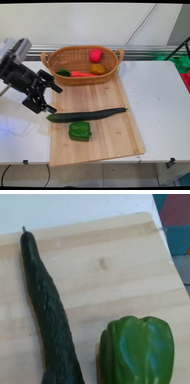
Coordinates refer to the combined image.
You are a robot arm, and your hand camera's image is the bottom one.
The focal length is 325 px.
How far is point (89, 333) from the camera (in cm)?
39.6
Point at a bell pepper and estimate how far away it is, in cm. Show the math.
Position in the image: (137, 357)
Opposite edges: (99, 356), (173, 360)
Size in the image = sqrt((173 - 99)^2 + (360 - 356)^2) = 74 px
True size: about 7.6 cm
Distance from the camera = focal length * true size / size in the image = 325 * 7.6 / 74 = 33.4 cm
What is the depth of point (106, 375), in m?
0.336
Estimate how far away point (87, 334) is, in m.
0.396
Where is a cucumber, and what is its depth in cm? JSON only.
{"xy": [52, 323], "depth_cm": 36.4}
